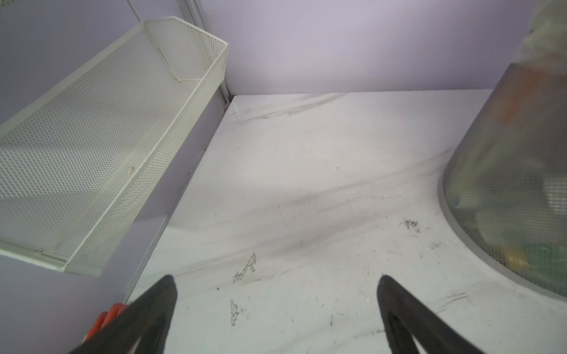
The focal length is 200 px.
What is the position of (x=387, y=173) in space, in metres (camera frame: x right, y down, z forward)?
(0.190, -0.002, 0.349)

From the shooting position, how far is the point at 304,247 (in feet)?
0.999

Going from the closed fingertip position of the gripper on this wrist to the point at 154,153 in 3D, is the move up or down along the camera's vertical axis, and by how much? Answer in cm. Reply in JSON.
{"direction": "up", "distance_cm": 7.1}

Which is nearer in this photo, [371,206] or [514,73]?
[514,73]

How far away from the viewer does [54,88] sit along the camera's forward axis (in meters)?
0.225

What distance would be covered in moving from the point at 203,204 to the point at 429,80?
1.818 ft

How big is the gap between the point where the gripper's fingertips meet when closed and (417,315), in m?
0.056

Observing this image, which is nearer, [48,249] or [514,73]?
[514,73]

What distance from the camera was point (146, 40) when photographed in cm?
31.6

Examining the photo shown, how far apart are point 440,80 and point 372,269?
1.420ft

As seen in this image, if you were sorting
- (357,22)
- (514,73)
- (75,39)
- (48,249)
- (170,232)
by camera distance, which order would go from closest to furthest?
(514,73) → (48,249) → (75,39) → (170,232) → (357,22)

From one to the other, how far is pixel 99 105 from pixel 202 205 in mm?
206

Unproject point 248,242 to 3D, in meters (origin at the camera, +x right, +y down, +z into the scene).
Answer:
(-0.049, 0.104, 0.325)

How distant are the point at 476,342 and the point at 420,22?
47.3 centimetres

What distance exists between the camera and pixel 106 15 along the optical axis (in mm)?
279

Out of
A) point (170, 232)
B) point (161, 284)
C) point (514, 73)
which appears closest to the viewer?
point (161, 284)

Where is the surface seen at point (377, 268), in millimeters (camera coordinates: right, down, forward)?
(135, 120, 271)

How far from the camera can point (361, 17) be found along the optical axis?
39.5cm

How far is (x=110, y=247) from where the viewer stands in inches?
7.66

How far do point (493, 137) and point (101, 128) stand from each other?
1.517 ft

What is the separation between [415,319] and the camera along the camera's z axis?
0.070 m

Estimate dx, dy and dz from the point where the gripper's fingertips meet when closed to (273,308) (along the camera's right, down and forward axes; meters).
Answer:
(-0.006, 0.118, 0.174)

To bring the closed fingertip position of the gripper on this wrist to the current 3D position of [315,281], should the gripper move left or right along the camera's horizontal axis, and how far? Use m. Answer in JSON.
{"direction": "right", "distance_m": 0.052}

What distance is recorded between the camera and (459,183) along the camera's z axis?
0.853 ft

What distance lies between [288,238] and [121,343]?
26.6cm

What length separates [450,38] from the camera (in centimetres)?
38.7

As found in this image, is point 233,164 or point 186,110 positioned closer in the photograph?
point 186,110
